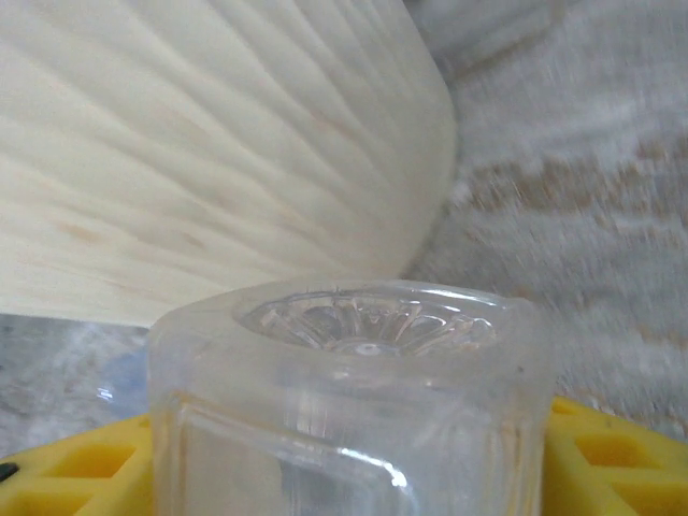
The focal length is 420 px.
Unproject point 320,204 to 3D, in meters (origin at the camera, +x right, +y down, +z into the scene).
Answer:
(-0.009, -0.020, 0.156)

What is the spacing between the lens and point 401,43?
0.568 feet

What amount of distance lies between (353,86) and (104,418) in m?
0.361

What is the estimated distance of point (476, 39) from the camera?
0.244m

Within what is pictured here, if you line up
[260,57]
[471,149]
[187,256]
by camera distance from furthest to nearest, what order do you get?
[471,149] → [187,256] → [260,57]

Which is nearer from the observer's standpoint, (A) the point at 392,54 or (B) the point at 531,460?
(B) the point at 531,460

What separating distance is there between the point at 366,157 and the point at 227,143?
6.0 centimetres

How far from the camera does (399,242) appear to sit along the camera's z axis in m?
0.207

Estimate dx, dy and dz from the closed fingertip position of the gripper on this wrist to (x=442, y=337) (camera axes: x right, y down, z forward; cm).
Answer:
(3.3, -0.8, 5.4)

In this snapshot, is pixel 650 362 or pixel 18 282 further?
pixel 650 362

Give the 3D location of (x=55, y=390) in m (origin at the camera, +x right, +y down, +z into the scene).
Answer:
(-0.300, 0.137, 0.430)

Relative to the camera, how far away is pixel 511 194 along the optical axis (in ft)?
0.671

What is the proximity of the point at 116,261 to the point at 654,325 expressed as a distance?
190 mm

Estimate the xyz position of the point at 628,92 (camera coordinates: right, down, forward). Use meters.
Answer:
(0.127, -0.074, 0.186)

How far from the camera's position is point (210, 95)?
109 mm

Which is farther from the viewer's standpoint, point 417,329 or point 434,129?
point 434,129

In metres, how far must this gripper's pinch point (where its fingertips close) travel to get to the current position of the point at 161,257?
0.081

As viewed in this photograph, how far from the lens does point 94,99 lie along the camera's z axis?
0.093 meters

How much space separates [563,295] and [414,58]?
0.122 meters

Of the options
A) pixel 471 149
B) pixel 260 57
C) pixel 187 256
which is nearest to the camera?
pixel 260 57

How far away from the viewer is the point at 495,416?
7.3 cm

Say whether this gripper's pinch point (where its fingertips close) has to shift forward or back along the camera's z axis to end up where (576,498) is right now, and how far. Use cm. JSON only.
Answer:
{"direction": "back", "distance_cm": 3.6}

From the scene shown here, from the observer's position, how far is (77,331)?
17.23 inches

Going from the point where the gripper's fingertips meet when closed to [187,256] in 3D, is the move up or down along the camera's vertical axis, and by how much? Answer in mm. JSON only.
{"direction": "up", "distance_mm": 36}

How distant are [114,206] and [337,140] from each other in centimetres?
7.4

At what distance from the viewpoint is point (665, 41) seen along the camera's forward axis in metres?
0.183
